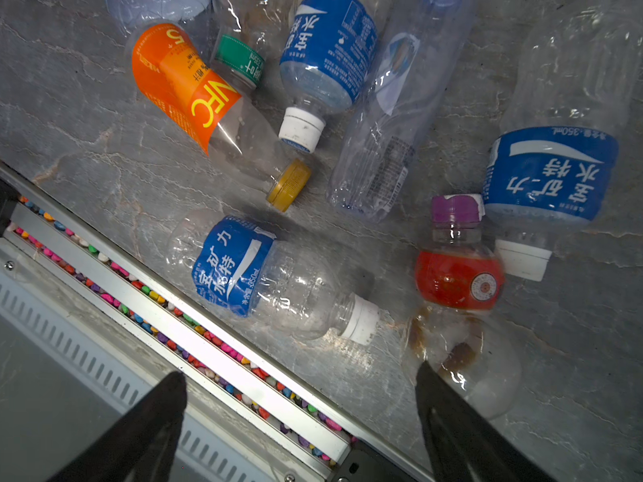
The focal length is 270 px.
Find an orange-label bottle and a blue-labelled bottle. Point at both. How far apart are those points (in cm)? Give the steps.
Orange-label bottle: pixel (177, 81), depth: about 18.3 cm
Blue-labelled bottle: pixel (335, 32), depth: about 17.4 cm
Difference in the image plane: about 10.8 cm
Depth difference = 18.3 - 17.4 = 0.9 cm
Total distance = sqrt(difference in the image plane^2 + depth difference^2) = sqrt(10.8^2 + 0.9^2) = 10.8 cm
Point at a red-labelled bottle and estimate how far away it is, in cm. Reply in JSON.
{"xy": [458, 270], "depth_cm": 17.8}
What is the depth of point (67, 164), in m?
0.28
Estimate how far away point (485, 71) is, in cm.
22.0
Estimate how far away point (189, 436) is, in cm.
26.7
